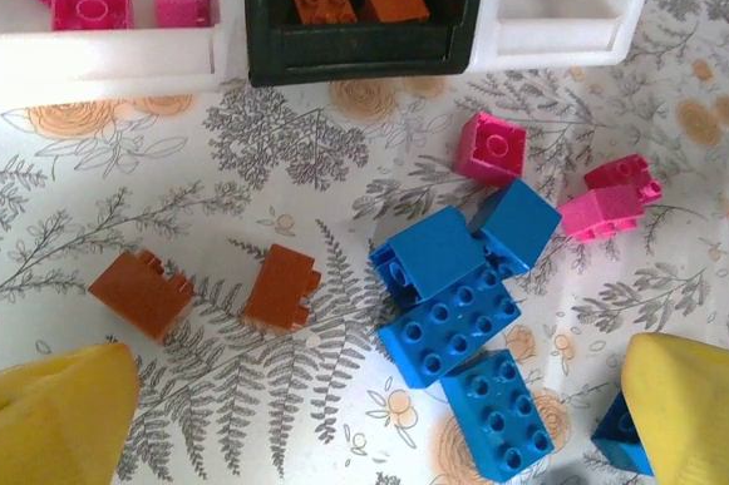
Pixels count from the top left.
- For a person standing where the camera is and facing the same way, which hand, right or left, is farther from the orange-brown brick @ (132, 287)?
= right
- With col = 1 - int(2 * x / width), which index would the orange-brown brick @ (132, 287) get, column 0 or column 1?
= column 1
- Suppose a robot drags the magenta-pink brick @ (492, 146) a little to the right. Relative to the image, is that toward the centre or away from the centre?
= away from the centre
- If this photo were turned upside down, which would then appear lower in it: the magenta-pink brick @ (492, 146) or the blue brick @ (497, 416)?
= the magenta-pink brick
- Suppose scene points in front of the lens get negative z values. Which object's z is the maximum of the two, the magenta-pink brick @ (492, 146) or the orange-brown brick @ (132, 287)?
= the orange-brown brick
- Say someone nudges the magenta-pink brick @ (492, 146) straight away from the middle of the picture. Would it slide right or left?
= right
